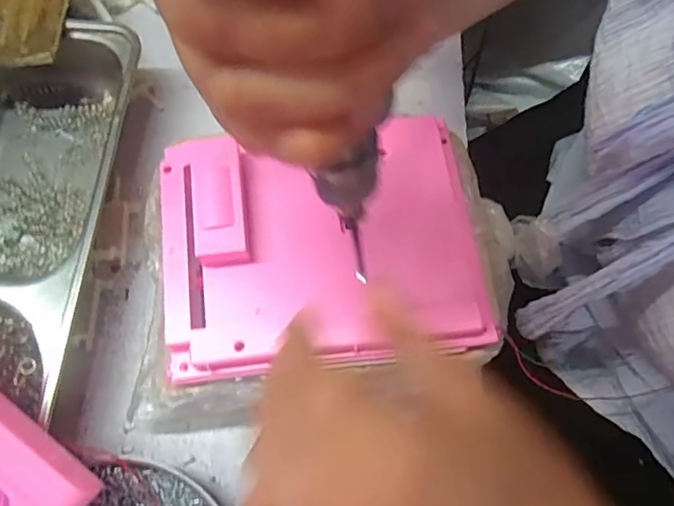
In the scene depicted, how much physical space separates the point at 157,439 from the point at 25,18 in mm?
261

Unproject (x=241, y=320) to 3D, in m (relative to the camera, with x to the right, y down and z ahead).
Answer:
(-0.045, 0.032, 0.256)

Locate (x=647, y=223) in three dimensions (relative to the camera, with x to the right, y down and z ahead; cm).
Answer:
(14.5, -1.4, 25.6)

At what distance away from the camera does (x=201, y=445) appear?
0.291 meters

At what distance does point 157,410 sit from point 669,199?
257 millimetres

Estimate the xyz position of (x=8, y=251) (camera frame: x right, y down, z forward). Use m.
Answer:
(-0.193, -0.001, 0.314)

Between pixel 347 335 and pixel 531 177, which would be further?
pixel 531 177

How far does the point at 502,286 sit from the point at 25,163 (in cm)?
29.7

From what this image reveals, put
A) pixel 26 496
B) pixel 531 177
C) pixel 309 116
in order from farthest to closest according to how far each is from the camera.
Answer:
1. pixel 531 177
2. pixel 26 496
3. pixel 309 116

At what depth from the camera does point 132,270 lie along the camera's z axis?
32.0 centimetres

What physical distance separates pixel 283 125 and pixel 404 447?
98mm

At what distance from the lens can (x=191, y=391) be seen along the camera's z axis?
266 mm

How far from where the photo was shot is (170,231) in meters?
0.273

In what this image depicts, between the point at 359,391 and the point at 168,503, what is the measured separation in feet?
0.519

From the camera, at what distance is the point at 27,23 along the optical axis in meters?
0.322

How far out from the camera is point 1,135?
13.59 inches

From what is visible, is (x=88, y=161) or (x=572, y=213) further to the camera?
(x=88, y=161)

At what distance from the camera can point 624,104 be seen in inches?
10.40

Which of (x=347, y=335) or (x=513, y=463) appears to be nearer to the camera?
(x=513, y=463)

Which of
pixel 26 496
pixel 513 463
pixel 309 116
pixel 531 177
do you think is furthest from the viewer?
pixel 531 177

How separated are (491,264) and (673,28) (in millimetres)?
138

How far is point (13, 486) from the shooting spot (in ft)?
0.689

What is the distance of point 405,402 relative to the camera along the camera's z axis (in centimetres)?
16.9
